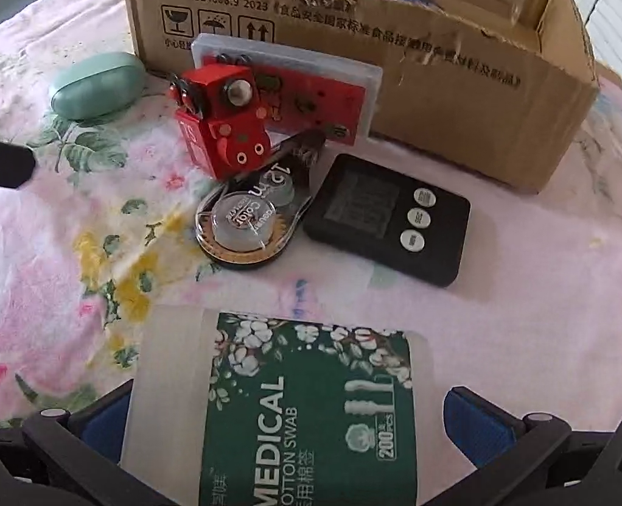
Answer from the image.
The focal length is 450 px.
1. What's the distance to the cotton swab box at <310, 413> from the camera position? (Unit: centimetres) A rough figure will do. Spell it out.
ten centimetres
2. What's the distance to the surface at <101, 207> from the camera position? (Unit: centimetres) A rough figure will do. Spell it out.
nineteen centimetres
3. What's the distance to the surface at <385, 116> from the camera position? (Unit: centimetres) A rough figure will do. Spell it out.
twenty-two centimetres
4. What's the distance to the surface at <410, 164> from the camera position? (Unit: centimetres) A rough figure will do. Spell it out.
twenty-three centimetres
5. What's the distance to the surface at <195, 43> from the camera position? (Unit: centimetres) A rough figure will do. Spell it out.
nineteen centimetres
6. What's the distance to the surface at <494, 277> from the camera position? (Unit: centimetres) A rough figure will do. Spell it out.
nineteen centimetres
